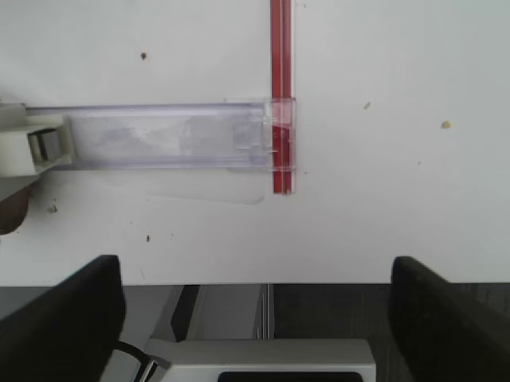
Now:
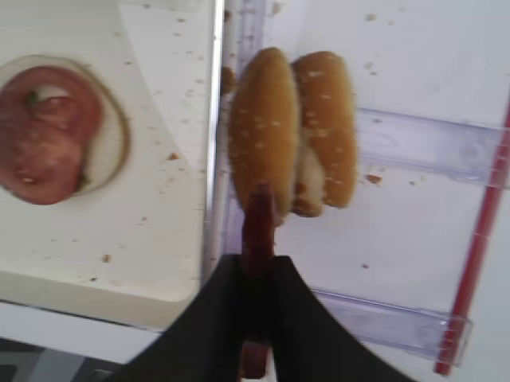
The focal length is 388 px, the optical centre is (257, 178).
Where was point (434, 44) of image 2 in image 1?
out of view
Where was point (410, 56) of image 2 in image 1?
out of view
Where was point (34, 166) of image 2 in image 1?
out of view
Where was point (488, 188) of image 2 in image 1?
out of view
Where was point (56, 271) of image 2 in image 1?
out of view
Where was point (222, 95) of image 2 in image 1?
out of view
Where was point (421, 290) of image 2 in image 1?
[229, 73]
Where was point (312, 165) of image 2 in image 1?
out of view
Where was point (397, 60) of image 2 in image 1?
out of view
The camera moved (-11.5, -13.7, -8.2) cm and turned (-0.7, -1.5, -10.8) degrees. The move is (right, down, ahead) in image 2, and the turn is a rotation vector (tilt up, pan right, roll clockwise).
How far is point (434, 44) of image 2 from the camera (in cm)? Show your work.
Same point in image 1: out of view, so can't triangulate
Estimated depth ≈ 23.8 cm
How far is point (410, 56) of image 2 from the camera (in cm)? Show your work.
Same point in image 1: out of view, so can't triangulate
Estimated depth ≈ 24.1 cm
